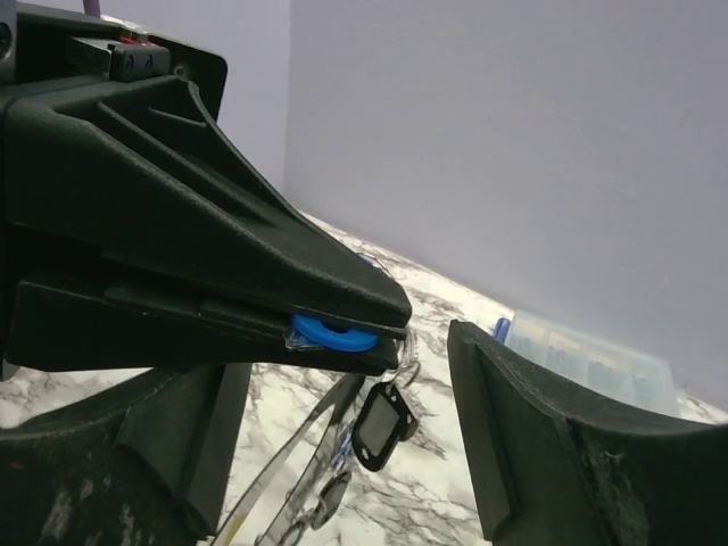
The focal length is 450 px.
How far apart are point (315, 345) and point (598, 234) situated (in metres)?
0.617

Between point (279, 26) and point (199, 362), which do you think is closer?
point (199, 362)

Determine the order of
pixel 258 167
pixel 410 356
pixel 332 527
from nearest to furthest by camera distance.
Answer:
pixel 332 527 < pixel 410 356 < pixel 258 167

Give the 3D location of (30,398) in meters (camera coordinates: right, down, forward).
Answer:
(-0.337, 0.122, 0.439)

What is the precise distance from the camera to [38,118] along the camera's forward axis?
0.238 feet

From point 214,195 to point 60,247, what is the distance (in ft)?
0.107

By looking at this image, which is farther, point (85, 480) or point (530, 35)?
point (530, 35)

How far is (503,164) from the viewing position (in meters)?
0.663

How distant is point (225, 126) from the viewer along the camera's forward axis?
0.802 meters

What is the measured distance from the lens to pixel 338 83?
79.9cm

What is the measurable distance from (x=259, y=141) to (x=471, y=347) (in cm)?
84.9

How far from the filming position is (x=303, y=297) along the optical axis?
3.67 inches

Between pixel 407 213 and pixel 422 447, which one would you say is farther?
pixel 407 213

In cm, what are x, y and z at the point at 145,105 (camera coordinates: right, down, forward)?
(-6.1, -4.7, 12.1)

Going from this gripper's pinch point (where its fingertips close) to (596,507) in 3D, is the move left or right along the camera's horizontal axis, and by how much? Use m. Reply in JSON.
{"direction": "right", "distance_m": 0.028}

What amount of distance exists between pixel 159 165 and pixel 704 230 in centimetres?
63.2

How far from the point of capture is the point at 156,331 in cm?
9.2

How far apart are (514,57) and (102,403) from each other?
66.2 centimetres

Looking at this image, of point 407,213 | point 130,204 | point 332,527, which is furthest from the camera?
point 407,213

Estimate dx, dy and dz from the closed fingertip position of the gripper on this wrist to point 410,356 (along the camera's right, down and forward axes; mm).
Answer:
(61, 84, 425)

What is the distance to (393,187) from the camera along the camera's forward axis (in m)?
0.802

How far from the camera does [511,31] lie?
0.594 metres

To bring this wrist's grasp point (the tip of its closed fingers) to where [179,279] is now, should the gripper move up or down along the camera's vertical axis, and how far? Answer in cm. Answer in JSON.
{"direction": "up", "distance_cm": 1.9}

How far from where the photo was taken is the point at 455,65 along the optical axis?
657mm

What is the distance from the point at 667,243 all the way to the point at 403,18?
49.8 centimetres

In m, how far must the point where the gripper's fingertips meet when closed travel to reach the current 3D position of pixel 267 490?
0.307

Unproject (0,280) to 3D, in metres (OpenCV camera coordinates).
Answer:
(-0.069, 0.001, 0.083)
